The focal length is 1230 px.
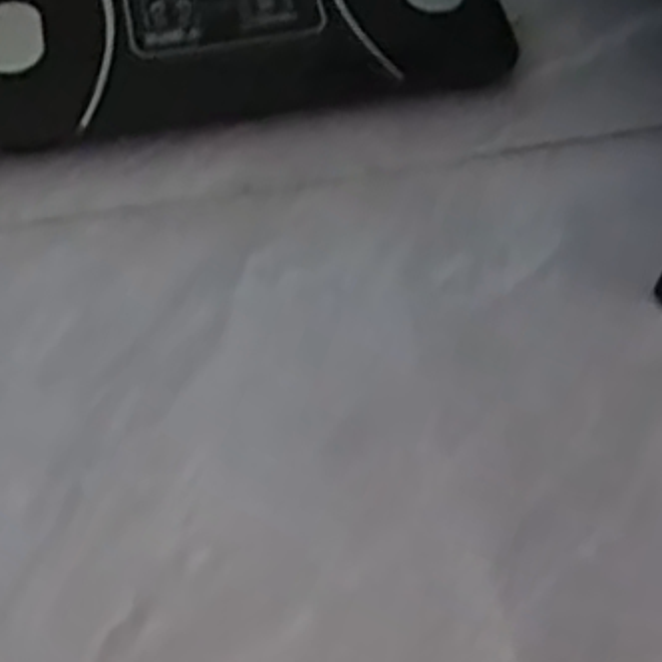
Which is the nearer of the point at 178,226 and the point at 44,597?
the point at 44,597

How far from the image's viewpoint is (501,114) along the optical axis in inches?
22.97

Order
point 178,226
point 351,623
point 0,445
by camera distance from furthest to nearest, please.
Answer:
point 178,226
point 0,445
point 351,623

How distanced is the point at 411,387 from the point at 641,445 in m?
0.092

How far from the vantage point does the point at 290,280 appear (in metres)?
0.526

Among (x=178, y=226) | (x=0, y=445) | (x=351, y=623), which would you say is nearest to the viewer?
(x=351, y=623)

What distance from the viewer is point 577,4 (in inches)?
23.22

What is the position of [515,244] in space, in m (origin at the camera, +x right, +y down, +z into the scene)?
(0.080, -0.038, 0.541)

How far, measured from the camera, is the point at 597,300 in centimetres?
52.6

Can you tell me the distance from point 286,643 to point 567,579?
10.5 cm

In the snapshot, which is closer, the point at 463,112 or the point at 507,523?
the point at 507,523

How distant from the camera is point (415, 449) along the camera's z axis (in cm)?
47.8

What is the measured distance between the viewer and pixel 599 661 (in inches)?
17.21

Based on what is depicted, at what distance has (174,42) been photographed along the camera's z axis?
58.5 cm

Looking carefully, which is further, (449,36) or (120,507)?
(449,36)

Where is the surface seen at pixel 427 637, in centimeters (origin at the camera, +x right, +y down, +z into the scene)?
(3.4, 10.8, 43.7)

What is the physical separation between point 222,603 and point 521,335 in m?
0.169

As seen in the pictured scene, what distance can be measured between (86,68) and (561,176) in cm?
22.6

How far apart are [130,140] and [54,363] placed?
124 millimetres

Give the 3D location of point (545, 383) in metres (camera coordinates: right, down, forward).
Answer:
(0.087, 0.021, 0.503)

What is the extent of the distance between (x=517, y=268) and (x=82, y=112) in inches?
8.30

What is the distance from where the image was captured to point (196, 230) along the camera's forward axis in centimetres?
54.8

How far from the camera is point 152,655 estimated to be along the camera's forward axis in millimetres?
447
